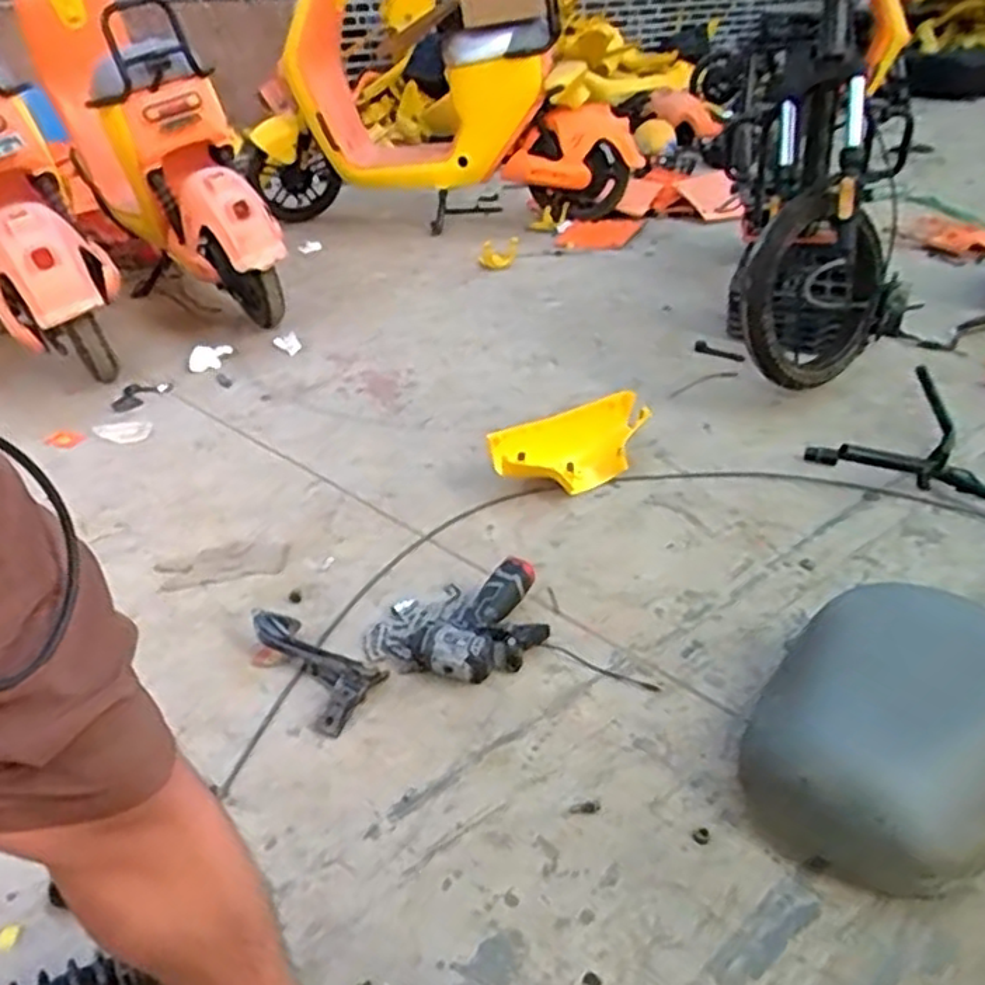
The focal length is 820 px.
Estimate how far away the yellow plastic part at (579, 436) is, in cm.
148.5
